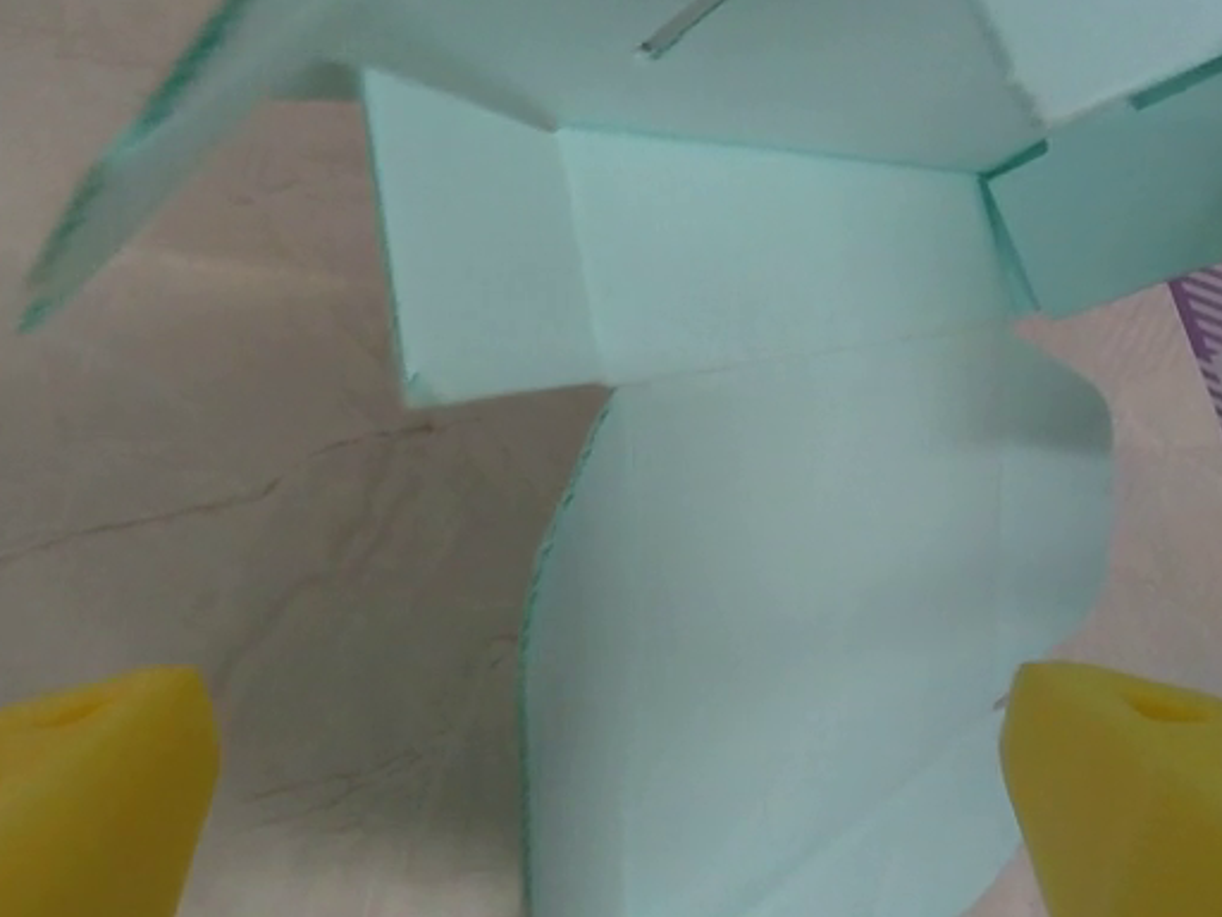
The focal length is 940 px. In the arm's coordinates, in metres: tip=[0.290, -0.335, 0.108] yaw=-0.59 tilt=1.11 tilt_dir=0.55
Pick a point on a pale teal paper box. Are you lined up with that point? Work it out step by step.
Pale teal paper box: at (764, 89)
Spot straight below the gripper: (261, 773)
Gap right in the image ≈ 0.023 m
Gap up in the image ≈ 0.090 m
Image right, in the arm's axes = (cos(yaw), sin(yaw)) = (cos(-0.59), sin(-0.59)) = (0.831, -0.556)
Image up, in the arm's axes = (-sin(yaw), cos(yaw)) = (0.556, 0.831)
Move = gap right * image right + gap up * image up = 0.023 * (0.831, -0.556) + 0.090 * (0.556, 0.831) = (0.069, 0.062) m
Goal = tip + move = (0.290, -0.335) + (0.069, 0.062) = (0.359, -0.273) m
Distance to move = sqrt(0.069^2 + 0.062^2) = 0.093 m
Lined up (within 0.02 m)? 0.093 >= 0.02, so no
